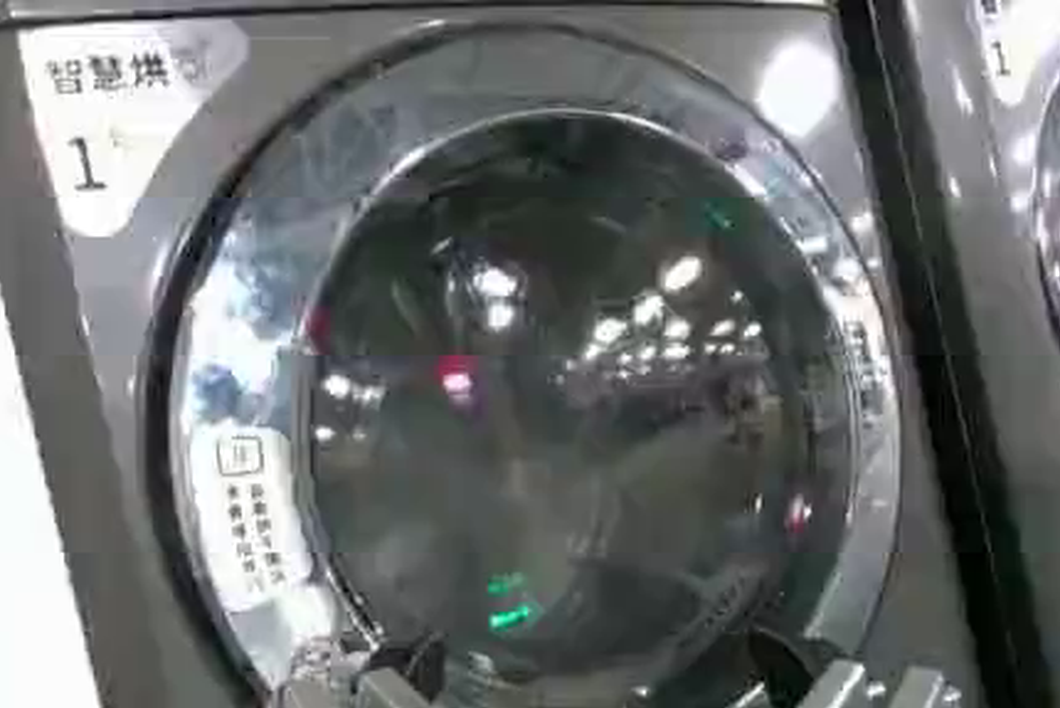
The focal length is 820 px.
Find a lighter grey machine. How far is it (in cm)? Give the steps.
Location: (575, 477)
Opposite edges: (62, 534), (904, 360)
Size in the image = sqrt((904 - 62)**2 + (534 - 360)**2) = 860 px
Actual size ~ 65.2 cm
Distance from the camera = focal length * actual size / size in the image = 820 * 65.2 / 860 = 62.2 cm
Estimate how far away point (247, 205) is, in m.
0.513
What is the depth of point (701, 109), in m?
0.656
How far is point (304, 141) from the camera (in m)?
0.532
